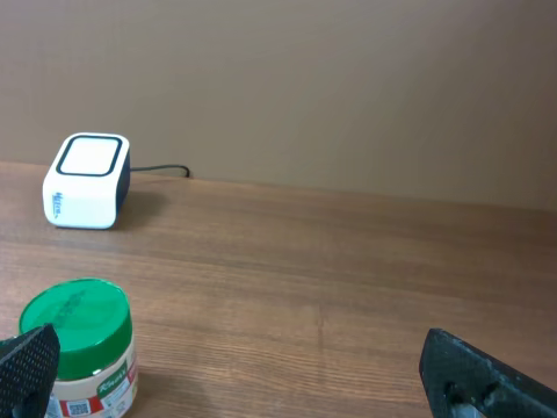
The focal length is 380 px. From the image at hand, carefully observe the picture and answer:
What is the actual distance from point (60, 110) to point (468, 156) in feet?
2.138

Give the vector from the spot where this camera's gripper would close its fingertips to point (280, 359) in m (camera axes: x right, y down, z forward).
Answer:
(0.011, 0.092, 0.225)

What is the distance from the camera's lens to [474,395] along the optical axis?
0.079 metres

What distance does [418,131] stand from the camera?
0.603 m

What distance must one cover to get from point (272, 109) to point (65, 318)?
441 mm

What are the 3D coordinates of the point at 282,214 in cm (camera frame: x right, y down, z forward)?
(0.4, 0.8, 55.1)

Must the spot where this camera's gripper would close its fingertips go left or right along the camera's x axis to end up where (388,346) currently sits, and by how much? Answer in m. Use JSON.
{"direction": "right", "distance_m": 0.108}

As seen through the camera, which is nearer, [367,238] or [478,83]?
[367,238]

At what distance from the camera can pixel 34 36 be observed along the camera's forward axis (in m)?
0.513

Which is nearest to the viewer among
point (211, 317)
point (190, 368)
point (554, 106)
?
point (190, 368)

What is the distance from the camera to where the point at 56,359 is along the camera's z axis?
9.0 centimetres

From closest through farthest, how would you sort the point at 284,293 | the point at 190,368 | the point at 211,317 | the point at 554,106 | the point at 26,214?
the point at 190,368 → the point at 211,317 → the point at 284,293 → the point at 26,214 → the point at 554,106

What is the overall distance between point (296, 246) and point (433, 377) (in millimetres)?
383

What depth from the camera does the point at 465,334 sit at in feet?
1.240

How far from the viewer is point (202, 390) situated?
11.05 inches

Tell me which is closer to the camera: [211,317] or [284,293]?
[211,317]

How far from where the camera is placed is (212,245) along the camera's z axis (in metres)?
0.454

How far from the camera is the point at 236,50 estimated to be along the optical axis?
1.759 ft

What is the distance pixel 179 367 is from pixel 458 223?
472mm

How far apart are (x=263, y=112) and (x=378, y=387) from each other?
411 millimetres

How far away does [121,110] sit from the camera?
1.873 ft

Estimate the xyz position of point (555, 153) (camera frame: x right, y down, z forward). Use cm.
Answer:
(42.8, -8.6, 62.7)

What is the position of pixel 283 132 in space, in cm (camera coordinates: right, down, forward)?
(0.7, -12.0, 59.6)

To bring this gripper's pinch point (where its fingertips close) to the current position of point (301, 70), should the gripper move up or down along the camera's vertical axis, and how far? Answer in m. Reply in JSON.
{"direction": "up", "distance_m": 0.236}

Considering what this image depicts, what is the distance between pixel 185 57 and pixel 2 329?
41.5cm

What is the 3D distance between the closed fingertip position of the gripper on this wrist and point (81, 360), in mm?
154

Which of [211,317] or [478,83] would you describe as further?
[478,83]
